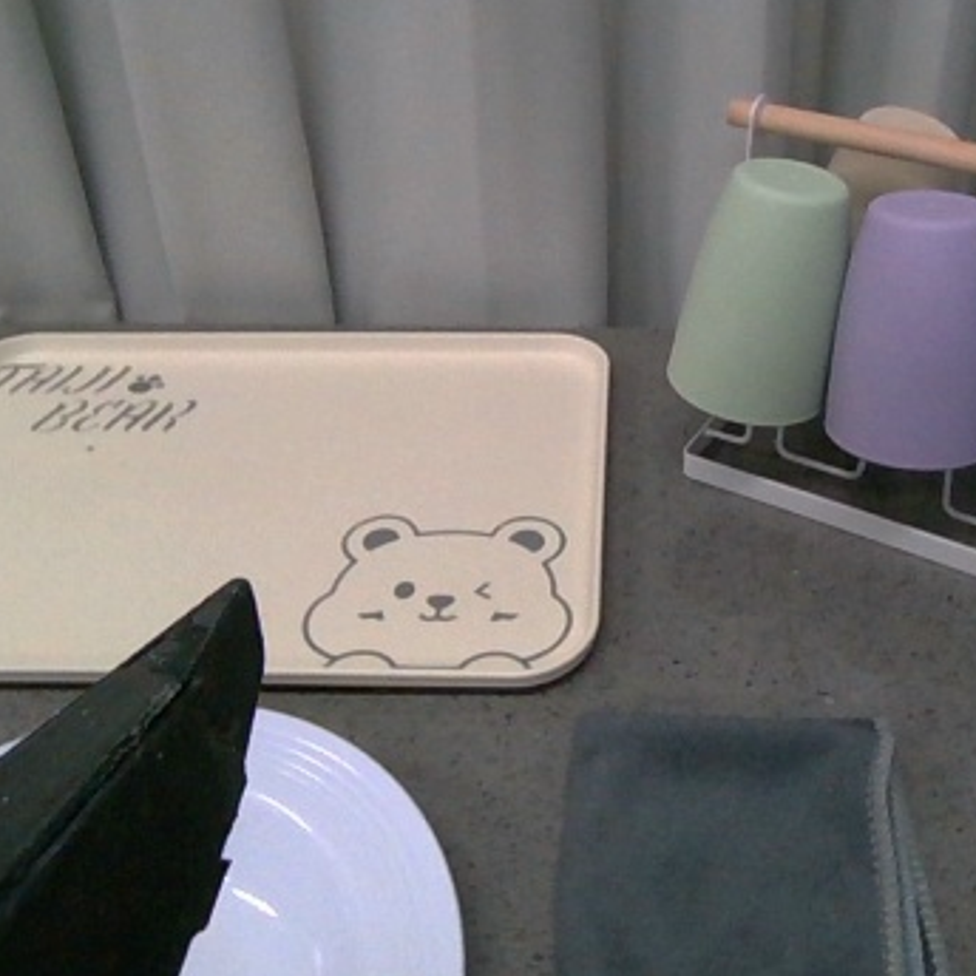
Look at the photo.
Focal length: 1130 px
Operator: Suppose someone pokes the grey cloth near (736, 866) so it slides left in the picture; does it go away from the centre or toward the centre of the frame?
Robot: toward the centre
Operator: In a left-to-right mirrored copy of this picture, which half holds the part of the plate near (339, 923): right or left?
Robot: right
